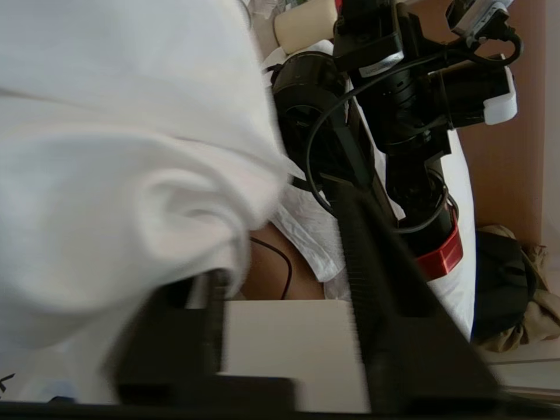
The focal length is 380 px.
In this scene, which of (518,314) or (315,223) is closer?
(315,223)

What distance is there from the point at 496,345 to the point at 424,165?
1.415 metres

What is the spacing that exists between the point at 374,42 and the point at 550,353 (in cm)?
169.3

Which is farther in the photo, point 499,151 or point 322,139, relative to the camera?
point 499,151

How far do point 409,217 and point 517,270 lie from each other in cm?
118.7

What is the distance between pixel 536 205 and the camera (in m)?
1.625

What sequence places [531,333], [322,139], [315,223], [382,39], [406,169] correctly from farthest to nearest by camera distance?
[531,333] > [315,223] > [406,169] > [322,139] > [382,39]

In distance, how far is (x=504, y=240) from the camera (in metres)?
1.503

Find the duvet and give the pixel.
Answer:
(52,175)

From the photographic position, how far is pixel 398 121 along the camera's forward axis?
0.437 meters

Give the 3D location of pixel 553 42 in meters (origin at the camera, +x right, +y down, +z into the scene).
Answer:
(0.818, -0.502, 1.222)

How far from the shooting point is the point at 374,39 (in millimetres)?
380

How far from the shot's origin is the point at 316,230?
823 millimetres

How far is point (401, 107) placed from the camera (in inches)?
16.86

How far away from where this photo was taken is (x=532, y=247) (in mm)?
1737

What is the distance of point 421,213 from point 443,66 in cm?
17.3

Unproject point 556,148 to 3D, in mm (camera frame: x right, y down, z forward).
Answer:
(983, -220, 1447)

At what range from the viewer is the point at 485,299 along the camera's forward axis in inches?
56.21
